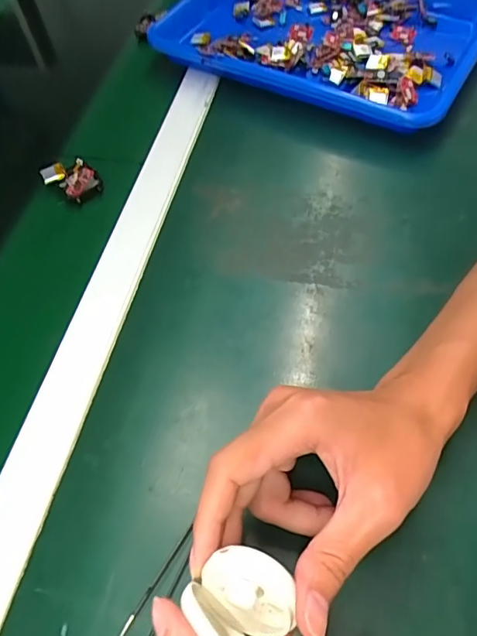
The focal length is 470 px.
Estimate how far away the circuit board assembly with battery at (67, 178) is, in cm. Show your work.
Edges: (44, 185), (86, 162)
Actual size ≈ 4.5 cm
Size in pixels = √((86 - 44)² + (185 - 162)²) = 48 px
Depth = focal length · actual size / size in pixels = 470 · 4.5 / 48 = 44.1 cm
